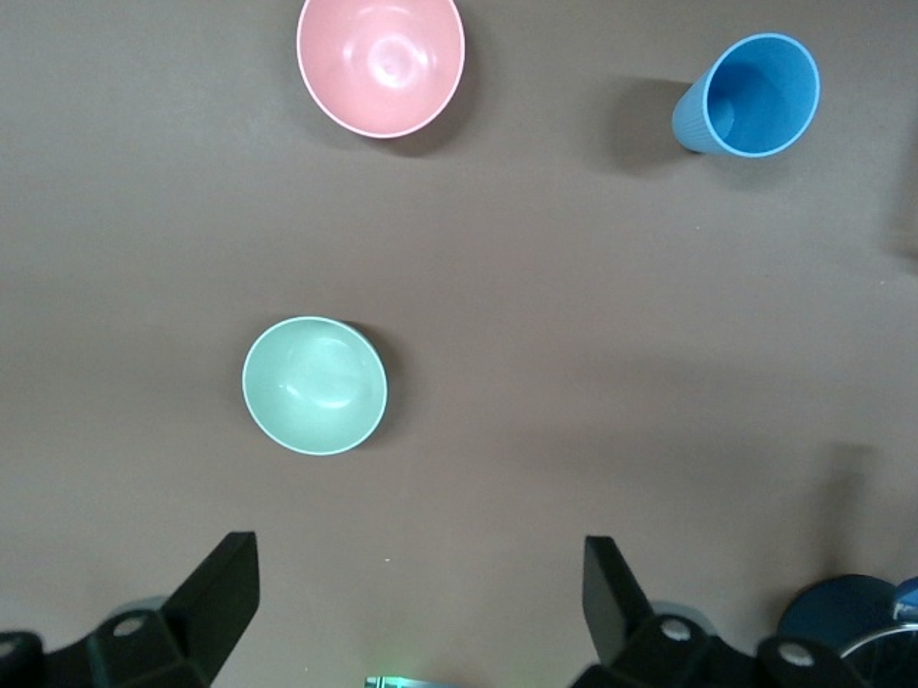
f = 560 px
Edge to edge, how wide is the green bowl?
134 millimeters
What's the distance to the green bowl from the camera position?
562 millimeters
